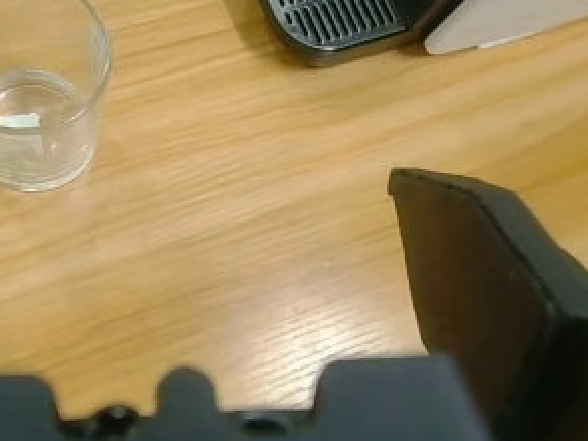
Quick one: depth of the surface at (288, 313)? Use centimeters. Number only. 32.1
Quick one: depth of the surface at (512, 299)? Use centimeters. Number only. 9.3
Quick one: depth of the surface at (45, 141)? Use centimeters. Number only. 24.2
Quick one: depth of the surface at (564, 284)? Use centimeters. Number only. 8.8
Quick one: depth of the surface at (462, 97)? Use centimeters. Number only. 40.3
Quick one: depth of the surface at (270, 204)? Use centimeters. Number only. 33.5
